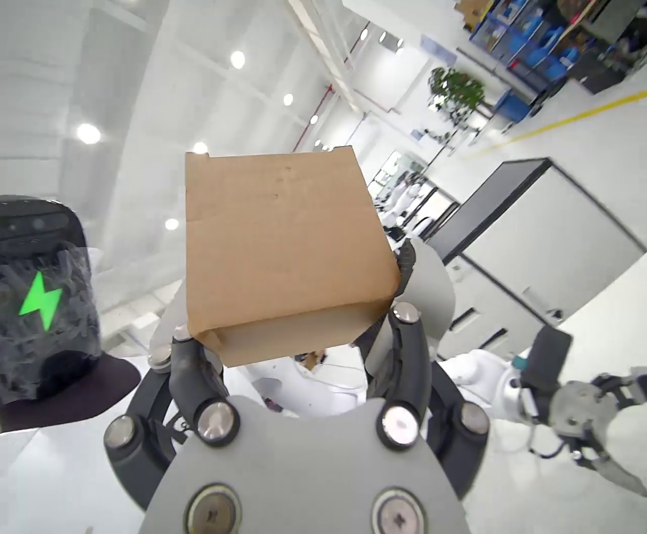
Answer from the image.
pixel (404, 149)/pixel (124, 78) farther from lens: pixel (404, 149)
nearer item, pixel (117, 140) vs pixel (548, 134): pixel (548, 134)
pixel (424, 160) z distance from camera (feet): 22.4
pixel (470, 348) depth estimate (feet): 3.1
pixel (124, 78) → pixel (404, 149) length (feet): 21.5
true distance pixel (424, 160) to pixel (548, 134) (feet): 14.2
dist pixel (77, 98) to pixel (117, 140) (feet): 2.3
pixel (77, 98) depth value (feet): 9.1
